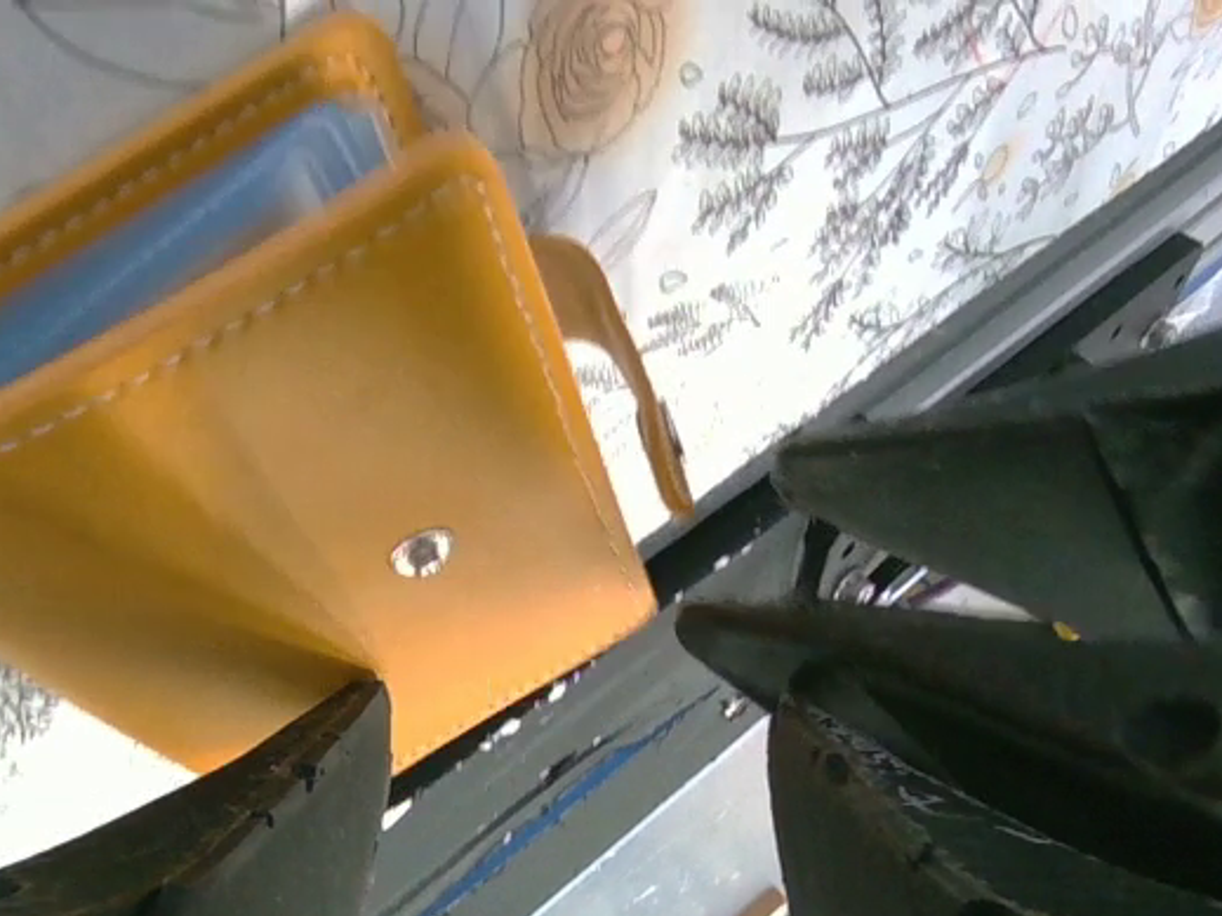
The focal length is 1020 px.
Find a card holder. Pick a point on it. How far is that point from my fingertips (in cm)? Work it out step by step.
Where the fingertips would meet: at (571, 704), depth ≈ 14.9 cm
Card holder: at (279, 500), depth ≈ 10.6 cm
Ahead = object depth - fingertip depth = 10.6 - 14.9 = -4.3 cm
Right of the fingertips ≈ -3.0 cm
Down from the fingertips ≈ -2.7 cm
Distance = sqrt(ahead^2 + right^2 + down^2) = sqrt((-4.3)^2 + (-3.0)^2 + (-2.7)^2) = 5.9 cm
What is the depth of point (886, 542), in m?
0.169
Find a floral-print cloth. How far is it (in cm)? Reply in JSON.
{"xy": [813, 158], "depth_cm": 18.5}
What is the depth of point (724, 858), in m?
0.487
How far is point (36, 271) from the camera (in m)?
0.100
